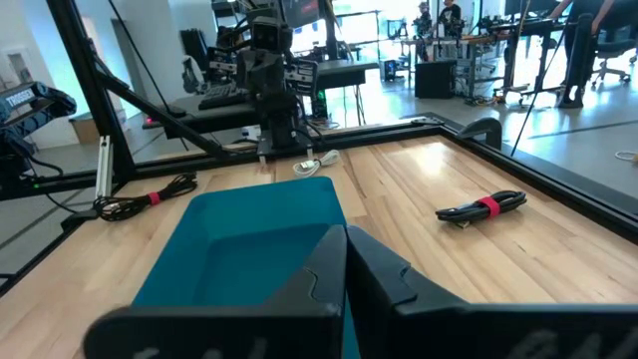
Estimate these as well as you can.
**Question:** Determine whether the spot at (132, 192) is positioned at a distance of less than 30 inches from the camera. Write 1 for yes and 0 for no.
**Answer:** 1

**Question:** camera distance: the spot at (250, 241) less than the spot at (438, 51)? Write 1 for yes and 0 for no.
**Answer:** 1

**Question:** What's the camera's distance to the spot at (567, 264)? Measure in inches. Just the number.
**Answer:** 12.9

